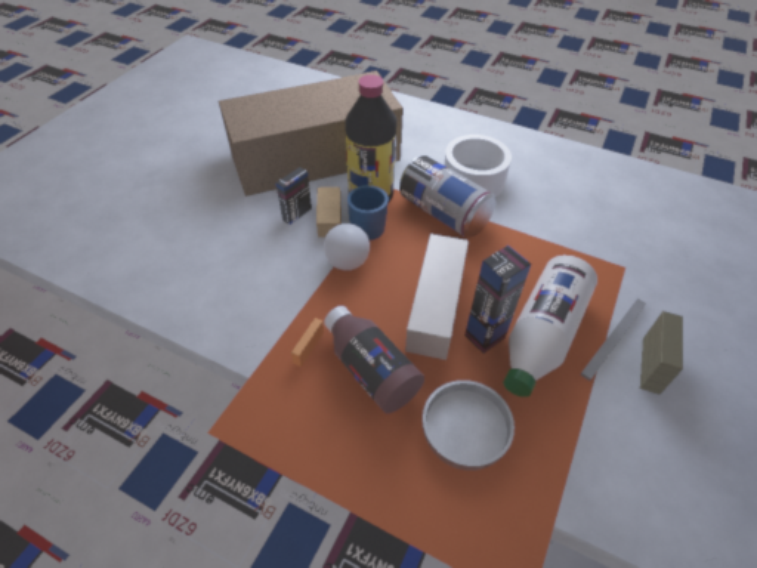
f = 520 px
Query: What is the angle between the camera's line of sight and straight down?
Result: around 40 degrees
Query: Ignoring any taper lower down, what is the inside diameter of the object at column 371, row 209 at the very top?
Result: around 45 millimeters
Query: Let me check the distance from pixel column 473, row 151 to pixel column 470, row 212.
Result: around 174 millimeters
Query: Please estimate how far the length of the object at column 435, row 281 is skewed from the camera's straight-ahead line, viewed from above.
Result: around 13 degrees
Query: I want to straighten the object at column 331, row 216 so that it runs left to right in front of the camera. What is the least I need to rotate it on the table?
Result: around 86 degrees
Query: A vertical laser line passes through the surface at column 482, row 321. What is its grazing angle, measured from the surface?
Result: around 0 degrees
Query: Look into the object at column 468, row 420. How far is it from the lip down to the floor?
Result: around 14 millimeters
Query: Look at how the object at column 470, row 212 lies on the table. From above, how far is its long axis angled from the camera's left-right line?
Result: around 44 degrees
